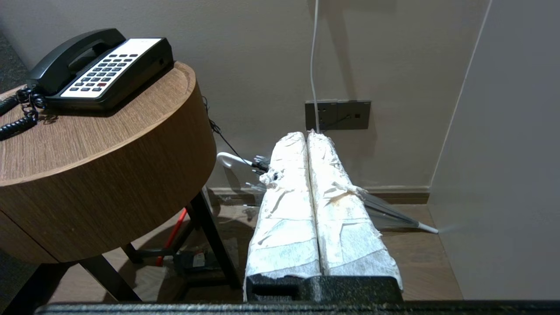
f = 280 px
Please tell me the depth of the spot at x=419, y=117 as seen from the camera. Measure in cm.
Relative to the camera, the spot at x=419, y=117 sits at a depth of 74.4 cm.
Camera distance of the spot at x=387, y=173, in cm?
The camera is separated from the spot at x=387, y=173 by 89.8 cm.
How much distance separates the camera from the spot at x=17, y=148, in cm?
From where the picture was taken, the spot at x=17, y=148 is about 37.7 cm away.
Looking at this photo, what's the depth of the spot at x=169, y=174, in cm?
The z-distance from the camera to the spot at x=169, y=174 is 41.8 cm.
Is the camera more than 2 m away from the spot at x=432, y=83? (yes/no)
No.
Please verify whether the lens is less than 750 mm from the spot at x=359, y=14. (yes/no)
Yes.
